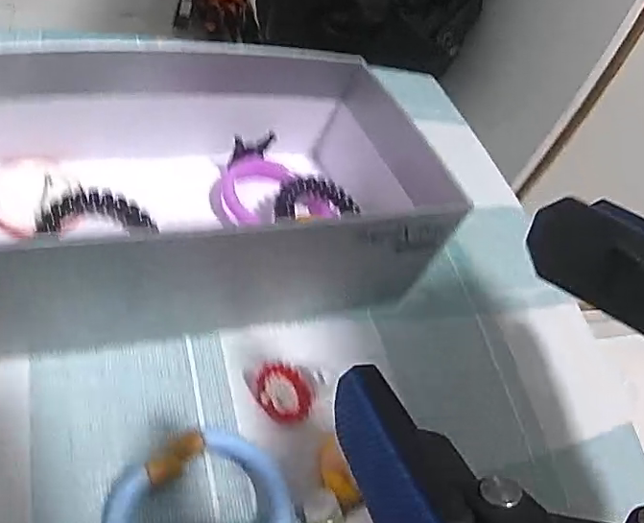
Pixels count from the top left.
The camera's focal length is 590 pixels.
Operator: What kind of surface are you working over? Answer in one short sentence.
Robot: It is a table with a pale blue-green and white checked covering.
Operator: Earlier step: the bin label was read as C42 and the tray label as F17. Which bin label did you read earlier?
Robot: Bin label C42
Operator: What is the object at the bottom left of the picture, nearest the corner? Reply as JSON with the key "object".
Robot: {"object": "light blue ring-shaped band with a tan section"}
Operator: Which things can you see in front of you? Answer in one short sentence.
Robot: I can see an open grey box holding purple and black bands, with a red ring-shaped item, a light blue band and a yellow item outside it, plus my gripper fingers.
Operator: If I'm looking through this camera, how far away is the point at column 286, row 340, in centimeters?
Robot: about 23.2 centimeters
